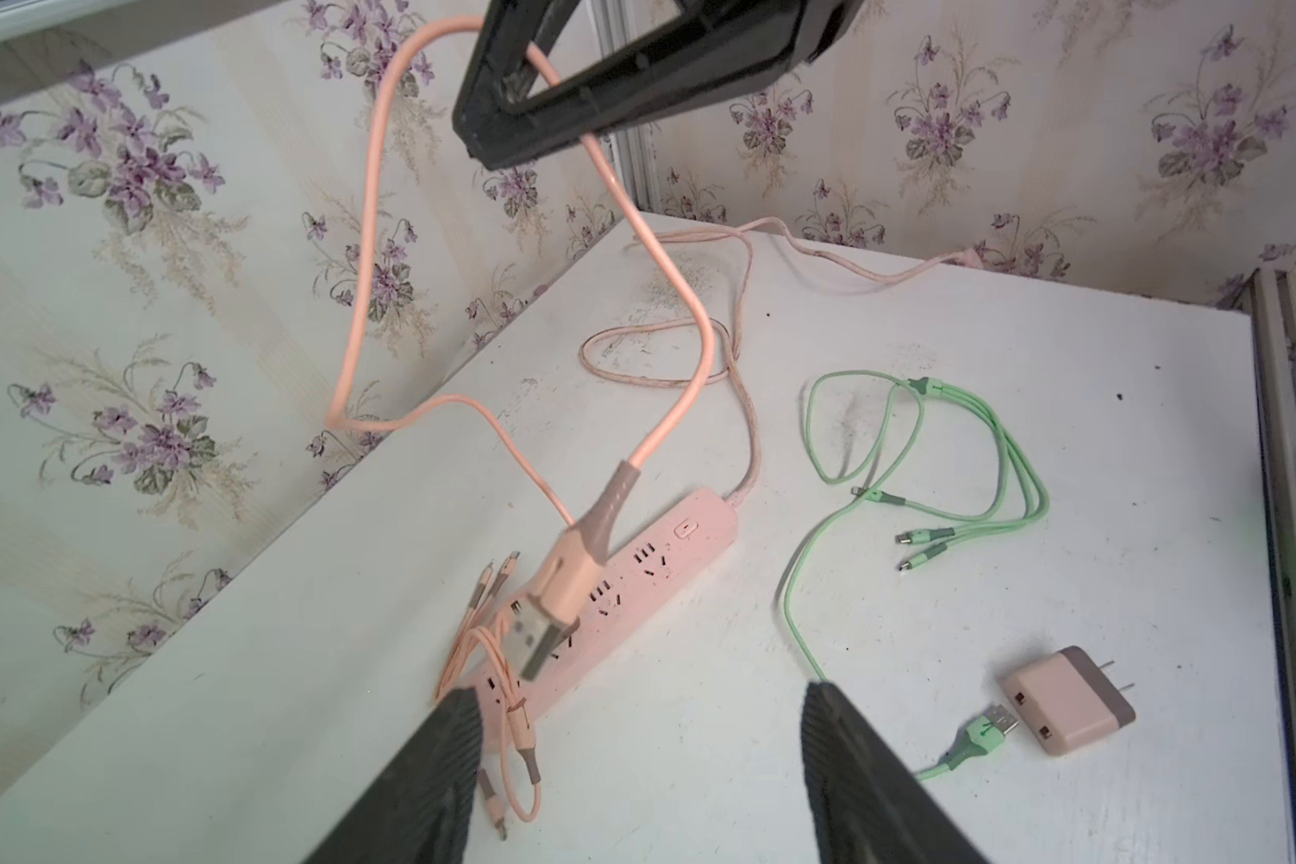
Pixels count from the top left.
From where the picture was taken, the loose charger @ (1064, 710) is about 29.4 cm away.
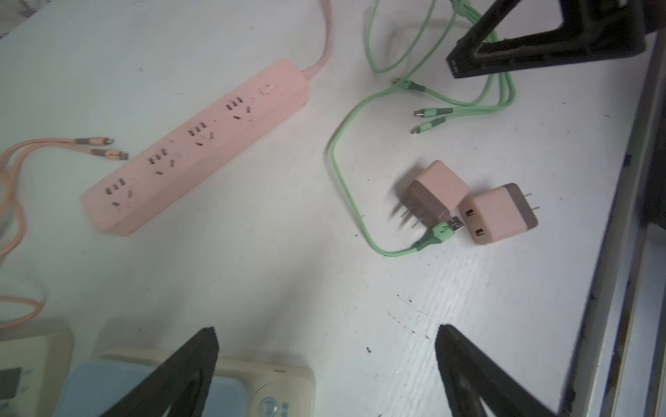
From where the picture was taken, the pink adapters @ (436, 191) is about 20.9 cm away.
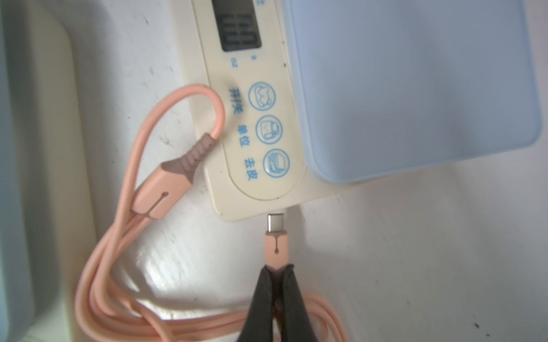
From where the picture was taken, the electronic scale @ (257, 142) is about 9.3 cm away.
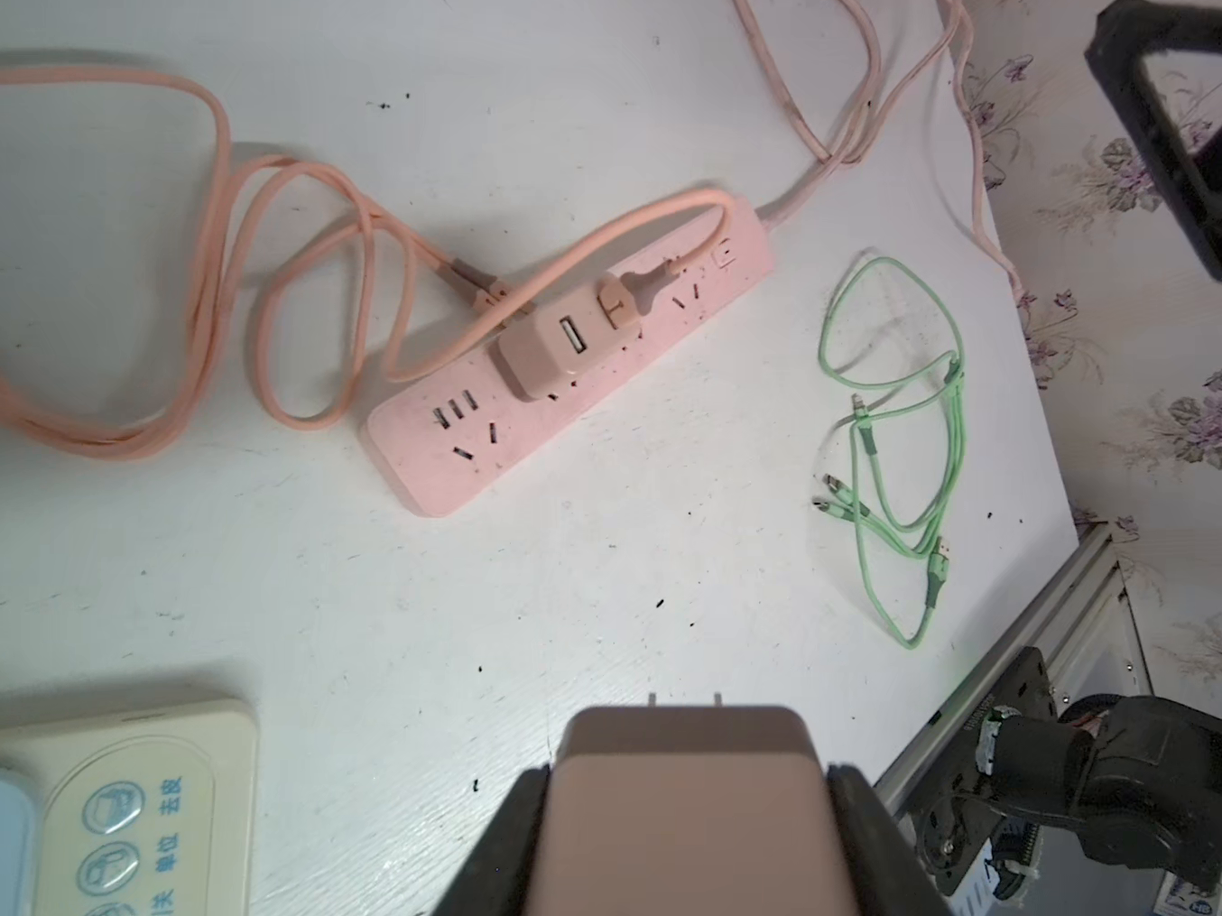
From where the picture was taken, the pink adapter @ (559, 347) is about 20.8 cm away.
